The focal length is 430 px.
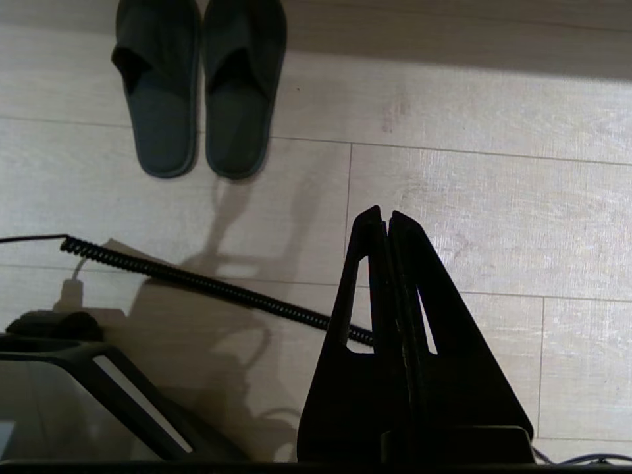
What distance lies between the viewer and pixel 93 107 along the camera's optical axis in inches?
23.84

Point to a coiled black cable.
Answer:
(207, 283)

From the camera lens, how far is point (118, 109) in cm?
60.4

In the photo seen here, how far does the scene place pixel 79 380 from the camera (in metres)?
0.344

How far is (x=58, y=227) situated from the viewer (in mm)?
602

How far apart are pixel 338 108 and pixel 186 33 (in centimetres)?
22.3

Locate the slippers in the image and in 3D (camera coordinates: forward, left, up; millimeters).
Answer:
(234,114), at (582, 106, 162)

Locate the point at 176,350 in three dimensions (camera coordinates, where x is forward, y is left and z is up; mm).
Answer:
(589, 185, -152)

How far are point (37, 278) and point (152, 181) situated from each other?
19.7 centimetres

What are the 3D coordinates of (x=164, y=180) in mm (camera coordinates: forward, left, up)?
(599, 202, 77)

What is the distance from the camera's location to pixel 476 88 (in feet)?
1.923

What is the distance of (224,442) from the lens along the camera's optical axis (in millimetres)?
558

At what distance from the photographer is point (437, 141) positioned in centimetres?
58.3

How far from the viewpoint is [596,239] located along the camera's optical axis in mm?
566

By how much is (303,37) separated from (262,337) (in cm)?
41.7

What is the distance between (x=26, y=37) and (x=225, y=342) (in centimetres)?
49.1
